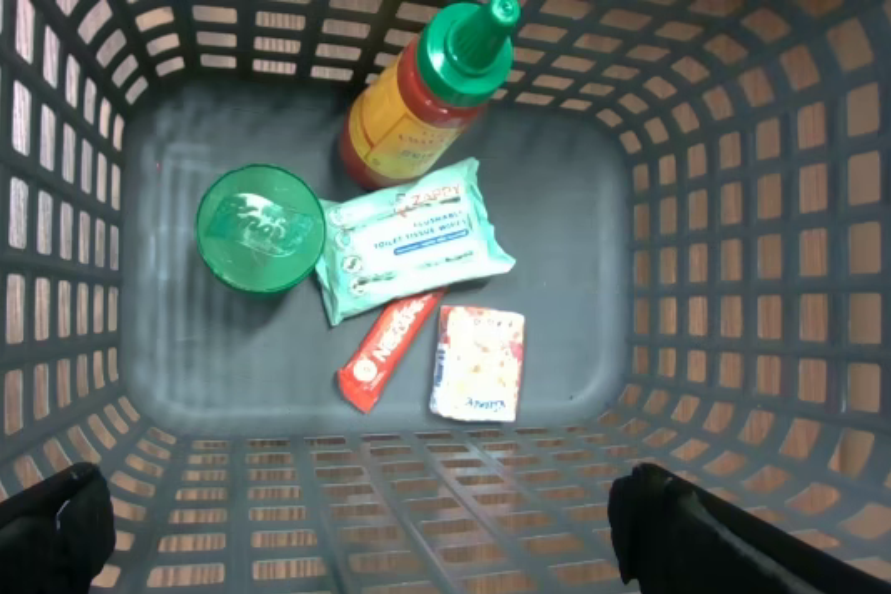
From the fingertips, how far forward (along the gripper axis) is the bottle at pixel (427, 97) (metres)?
0.185 metres
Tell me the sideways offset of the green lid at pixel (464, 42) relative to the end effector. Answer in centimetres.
3.7 centimetres to the right
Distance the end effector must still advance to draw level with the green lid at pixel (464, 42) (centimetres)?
16.7 centimetres
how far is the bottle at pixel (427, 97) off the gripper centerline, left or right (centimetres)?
2.5 centimetres to the right
